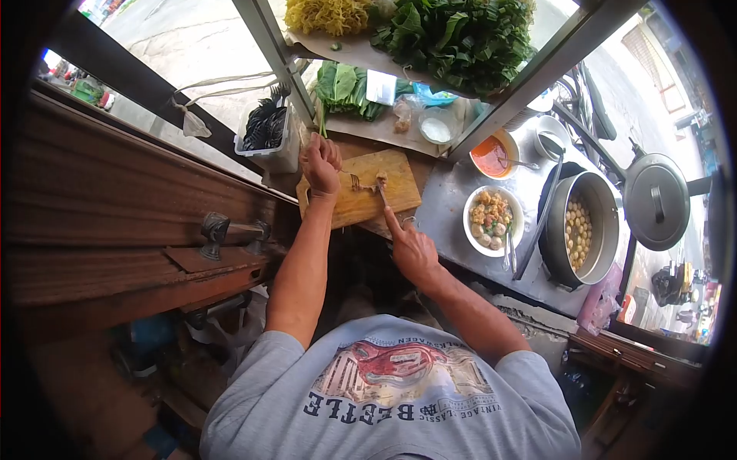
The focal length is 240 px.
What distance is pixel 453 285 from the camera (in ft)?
1.272

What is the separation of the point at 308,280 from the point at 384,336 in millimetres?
181

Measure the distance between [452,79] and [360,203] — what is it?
13.54 inches

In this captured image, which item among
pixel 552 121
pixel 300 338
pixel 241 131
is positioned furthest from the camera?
pixel 552 121

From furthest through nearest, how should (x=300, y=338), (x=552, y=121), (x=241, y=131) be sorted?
(x=552, y=121), (x=241, y=131), (x=300, y=338)

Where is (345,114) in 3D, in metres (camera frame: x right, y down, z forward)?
(-0.052, -0.270, 0.537)

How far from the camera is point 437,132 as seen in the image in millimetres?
518

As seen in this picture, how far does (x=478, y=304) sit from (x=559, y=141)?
20.49 inches

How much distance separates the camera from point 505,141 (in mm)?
509

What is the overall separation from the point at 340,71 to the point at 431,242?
44.8 cm

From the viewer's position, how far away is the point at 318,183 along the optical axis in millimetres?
379

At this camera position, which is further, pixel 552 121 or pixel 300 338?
pixel 552 121

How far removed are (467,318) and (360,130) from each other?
1.542 ft

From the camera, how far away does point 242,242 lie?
392mm

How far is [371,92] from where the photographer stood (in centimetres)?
49.5

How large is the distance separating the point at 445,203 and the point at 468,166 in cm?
12.7

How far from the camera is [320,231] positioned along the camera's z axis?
15.72 inches

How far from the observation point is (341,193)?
54.2 cm

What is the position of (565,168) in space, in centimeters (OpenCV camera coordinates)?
(56.3, -15.7, 47.8)

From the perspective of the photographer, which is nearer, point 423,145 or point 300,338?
point 300,338

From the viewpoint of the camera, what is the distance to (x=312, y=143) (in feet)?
1.181

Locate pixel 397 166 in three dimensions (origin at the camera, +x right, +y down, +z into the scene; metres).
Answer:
(0.075, -0.138, 0.550)
